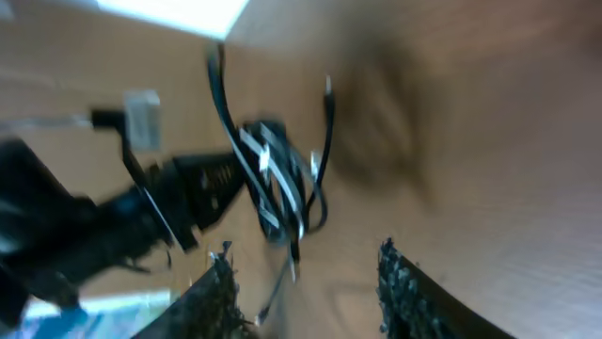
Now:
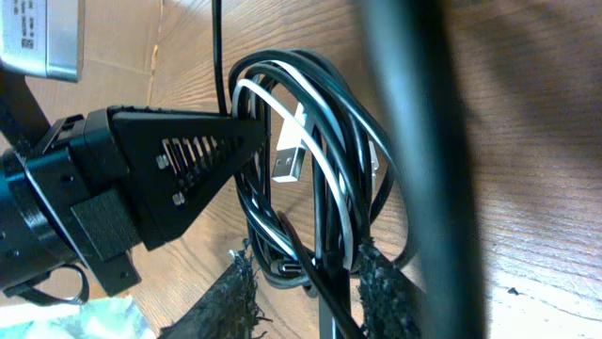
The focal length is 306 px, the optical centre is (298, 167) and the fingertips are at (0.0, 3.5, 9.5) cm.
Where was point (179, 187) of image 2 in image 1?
[215, 198]
